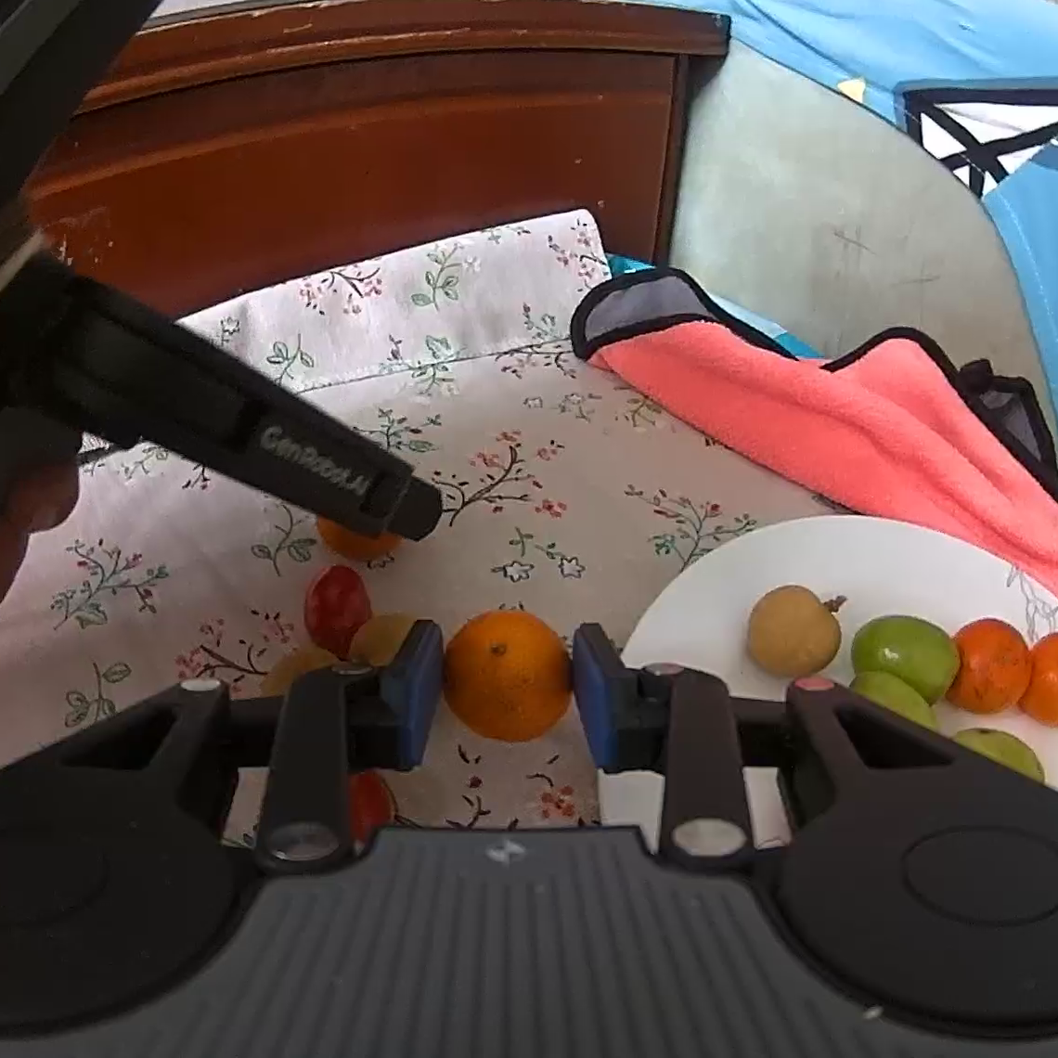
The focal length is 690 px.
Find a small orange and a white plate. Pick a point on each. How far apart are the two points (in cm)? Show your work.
Small orange: pixel (505, 665), depth ≈ 13.2 cm
White plate: pixel (882, 565), depth ≈ 22.3 cm
Offset in the image plane ≈ 13.7 cm
Depth offset = 22.3 - 13.2 = 9.1 cm
Total distance = √(offset in the image plane² + depth offset²) = √(13.7² + 9.1²) = 16.4 cm
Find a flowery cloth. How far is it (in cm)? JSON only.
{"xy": [583, 498], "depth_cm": 26.2}
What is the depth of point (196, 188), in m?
0.28
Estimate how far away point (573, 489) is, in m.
0.27
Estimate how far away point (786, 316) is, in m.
0.40
